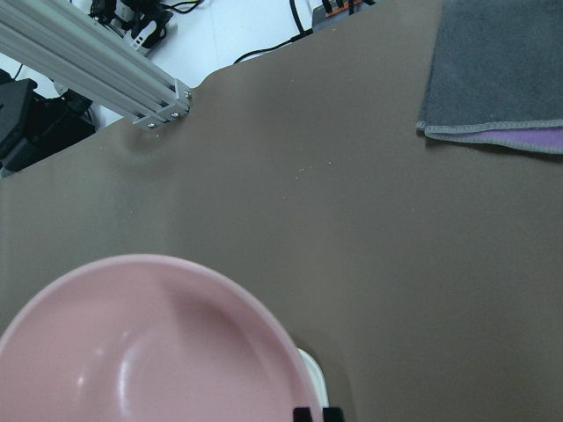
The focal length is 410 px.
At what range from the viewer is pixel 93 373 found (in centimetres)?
18.4

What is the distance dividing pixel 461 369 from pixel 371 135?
19.7 centimetres

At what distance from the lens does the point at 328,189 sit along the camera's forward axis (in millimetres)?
363

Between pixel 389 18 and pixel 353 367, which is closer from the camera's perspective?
pixel 353 367

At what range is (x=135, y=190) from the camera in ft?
1.52

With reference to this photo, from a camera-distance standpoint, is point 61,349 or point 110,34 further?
point 110,34

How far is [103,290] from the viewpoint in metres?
0.18

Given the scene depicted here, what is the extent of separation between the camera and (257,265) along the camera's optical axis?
0.38 meters

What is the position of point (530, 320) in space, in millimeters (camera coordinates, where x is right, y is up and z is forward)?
(170, -76, 278)

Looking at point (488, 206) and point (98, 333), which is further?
point (488, 206)

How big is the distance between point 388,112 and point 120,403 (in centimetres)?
29.2

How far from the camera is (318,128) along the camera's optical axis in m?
0.38

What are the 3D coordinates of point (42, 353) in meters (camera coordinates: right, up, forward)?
(-0.103, -0.062, 0.174)

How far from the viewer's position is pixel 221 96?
433mm

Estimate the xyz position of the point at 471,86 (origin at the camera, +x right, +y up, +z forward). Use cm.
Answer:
(14.7, 9.6, 31.7)

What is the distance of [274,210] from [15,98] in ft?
1.50

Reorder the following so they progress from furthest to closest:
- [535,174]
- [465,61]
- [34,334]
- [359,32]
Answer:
[359,32]
[465,61]
[535,174]
[34,334]

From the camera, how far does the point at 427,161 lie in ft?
1.08

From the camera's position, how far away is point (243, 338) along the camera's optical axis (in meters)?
0.18

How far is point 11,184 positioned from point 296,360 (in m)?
0.56

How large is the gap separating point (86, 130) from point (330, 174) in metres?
0.45

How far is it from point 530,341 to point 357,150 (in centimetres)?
19.3

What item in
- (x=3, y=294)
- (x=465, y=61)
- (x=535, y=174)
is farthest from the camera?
(x=3, y=294)
